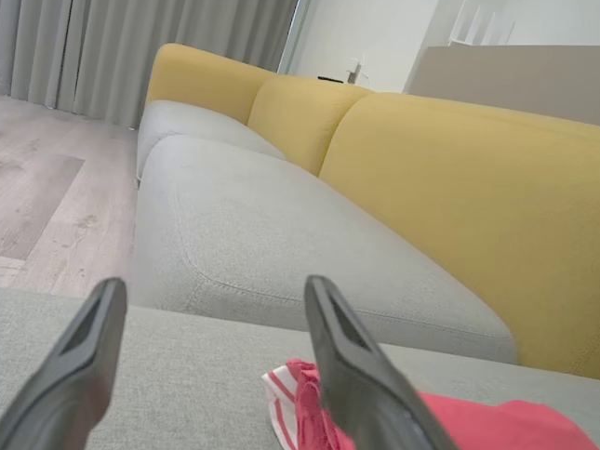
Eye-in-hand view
**Question:** Locate a yellow backrest and estimate the distance from the camera (centimetres).
**Answer:** (x=548, y=218), 83.6 cm

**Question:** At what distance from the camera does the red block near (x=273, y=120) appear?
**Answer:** This image doesn't seem to have a red block in it.

**Question:** What distance is point (x=394, y=403) from the camera at?
**Answer:** About 7.4 cm from the camera.

**Question:** how far point (x=546, y=274) from point (x=526, y=136)
**Answer:** roughly 29.1 cm

